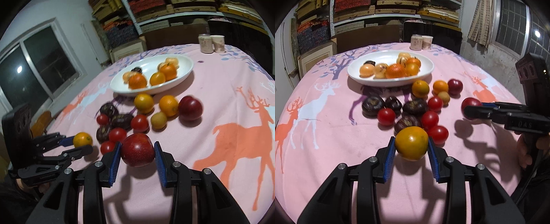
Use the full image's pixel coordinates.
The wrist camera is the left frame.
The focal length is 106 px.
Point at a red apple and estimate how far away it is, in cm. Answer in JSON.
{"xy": [137, 149], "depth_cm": 9.9}
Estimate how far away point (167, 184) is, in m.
0.06
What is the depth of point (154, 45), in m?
1.17
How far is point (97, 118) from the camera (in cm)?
22.1
